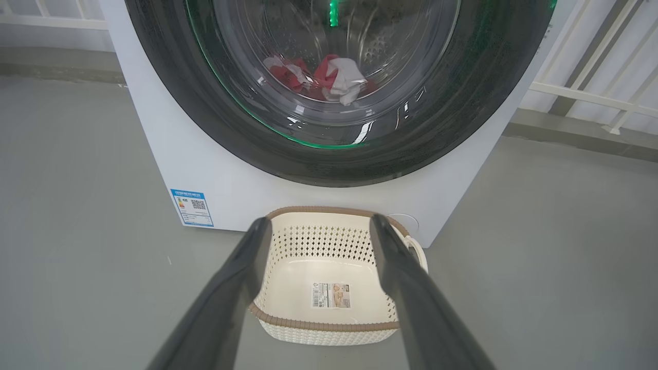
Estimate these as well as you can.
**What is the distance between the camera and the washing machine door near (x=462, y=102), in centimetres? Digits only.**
33.5

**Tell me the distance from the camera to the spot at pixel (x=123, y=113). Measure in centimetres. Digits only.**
97.7

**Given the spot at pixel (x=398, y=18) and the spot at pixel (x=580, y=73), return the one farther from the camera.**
spot at pixel (x=580, y=73)

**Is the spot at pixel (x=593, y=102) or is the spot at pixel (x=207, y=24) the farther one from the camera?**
spot at pixel (x=593, y=102)

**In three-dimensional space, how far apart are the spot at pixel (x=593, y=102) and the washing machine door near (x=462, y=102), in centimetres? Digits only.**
159.8

